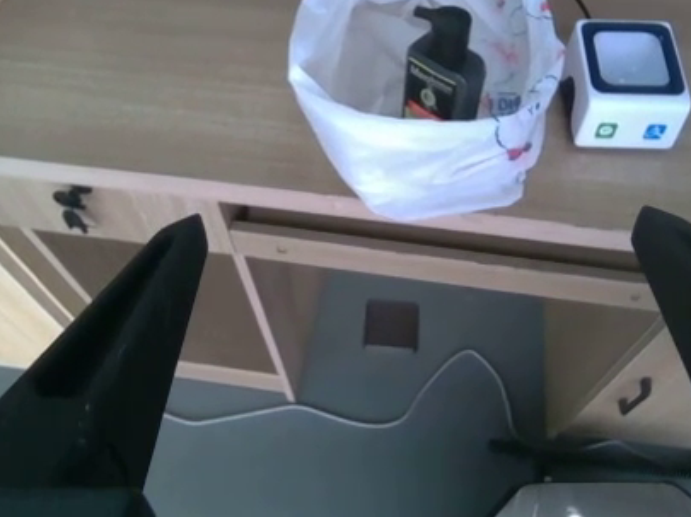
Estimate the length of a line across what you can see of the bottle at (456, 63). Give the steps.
Physical span ≈ 6.2 cm
Edges: (407, 61), (484, 65)
Span in the image = sqrt((484 - 407)^2 + (65 - 61)^2) = 77 px
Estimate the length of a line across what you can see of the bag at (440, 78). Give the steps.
Physical span ≈ 22.3 cm
Edges: (289, 78), (558, 78)
Span in the image = 558 - 289 = 269 px
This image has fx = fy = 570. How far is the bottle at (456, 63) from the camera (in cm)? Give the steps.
Depth = focal length * physical span / span in the image = 570 * 6.2 / 77 = 45.9 cm
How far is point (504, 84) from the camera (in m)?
0.566
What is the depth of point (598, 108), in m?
0.499
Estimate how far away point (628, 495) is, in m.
0.822
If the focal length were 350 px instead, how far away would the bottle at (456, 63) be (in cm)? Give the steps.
Depth = focal length * physical span / span in the image = 350 * 6.2 / 77 = 28.2 cm
